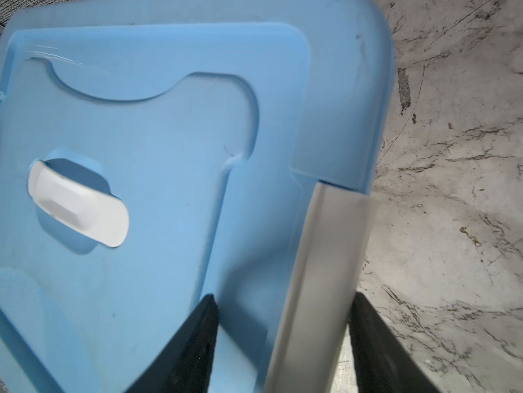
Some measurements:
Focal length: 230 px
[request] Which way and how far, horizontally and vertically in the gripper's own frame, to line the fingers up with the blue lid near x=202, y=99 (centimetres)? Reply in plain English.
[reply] To line the gripper up with the blue lid near x=202, y=99 in its own frame, it should move 3.3 cm to the left and 6.9 cm up.
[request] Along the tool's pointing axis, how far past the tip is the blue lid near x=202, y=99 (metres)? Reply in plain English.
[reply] In the gripper's forward direction, the gap from the tips to the blue lid near x=202, y=99 measures 0.046 m.
